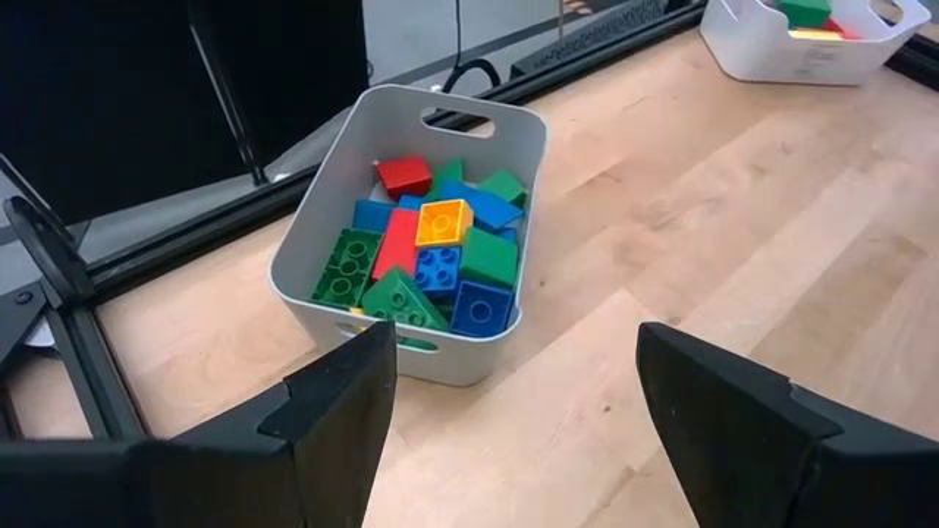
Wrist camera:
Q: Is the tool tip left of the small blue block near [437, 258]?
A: No
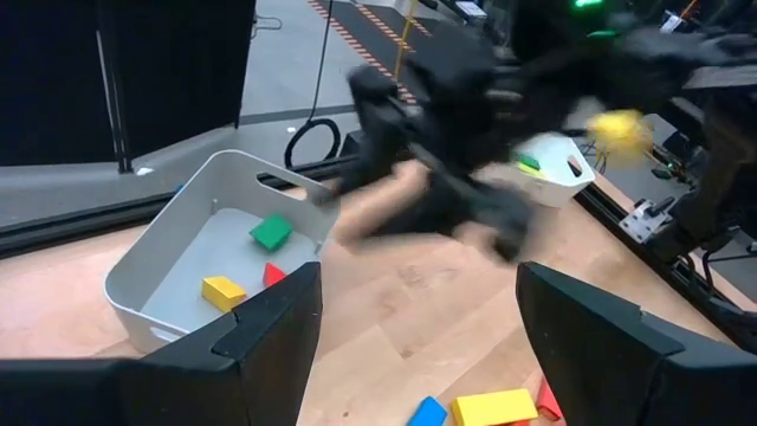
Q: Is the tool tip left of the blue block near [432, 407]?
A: Yes
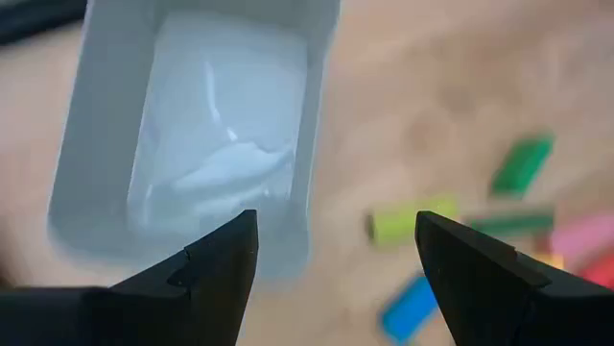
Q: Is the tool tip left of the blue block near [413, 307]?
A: Yes
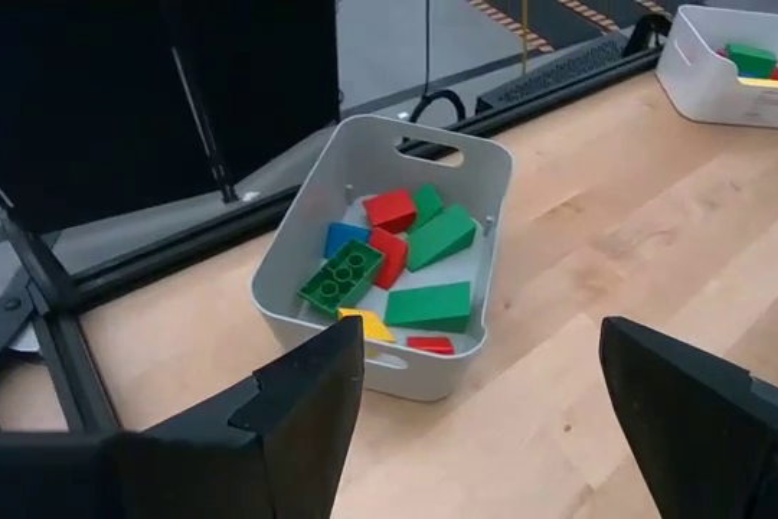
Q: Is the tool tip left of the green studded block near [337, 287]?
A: No
